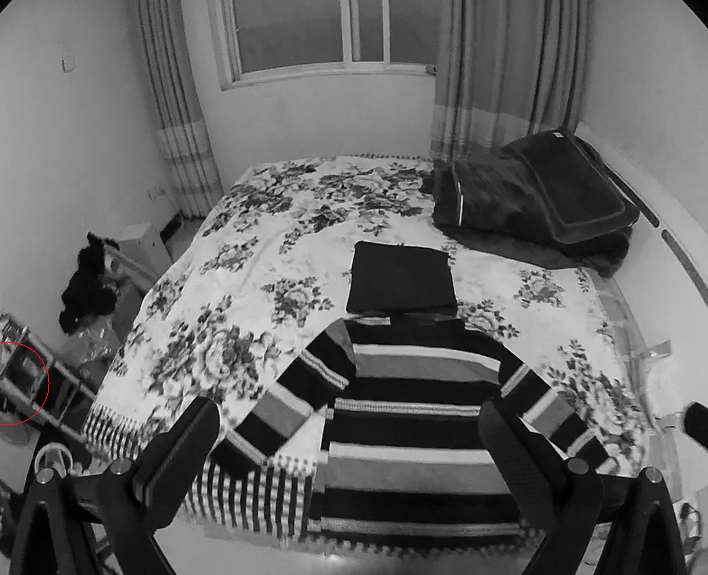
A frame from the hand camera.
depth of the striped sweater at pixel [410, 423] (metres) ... 0.67
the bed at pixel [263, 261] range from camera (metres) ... 1.07
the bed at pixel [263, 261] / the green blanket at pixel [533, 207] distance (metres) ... 1.00
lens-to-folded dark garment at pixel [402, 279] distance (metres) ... 0.89
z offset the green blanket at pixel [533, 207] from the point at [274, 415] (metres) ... 0.32
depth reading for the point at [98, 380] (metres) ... 1.12
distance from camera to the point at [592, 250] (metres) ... 0.93
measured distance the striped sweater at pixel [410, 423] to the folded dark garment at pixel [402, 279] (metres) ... 0.40
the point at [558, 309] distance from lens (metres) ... 0.89
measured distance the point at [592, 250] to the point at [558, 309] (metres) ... 0.31
